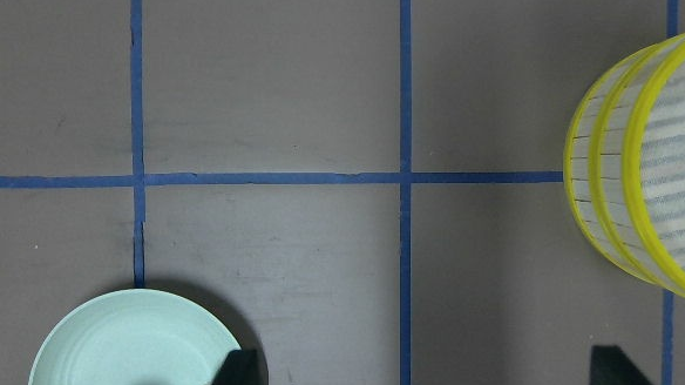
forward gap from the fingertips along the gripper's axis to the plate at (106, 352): 12 inches.
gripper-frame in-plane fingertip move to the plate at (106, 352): Left: 10 inches, down: 6 inches.
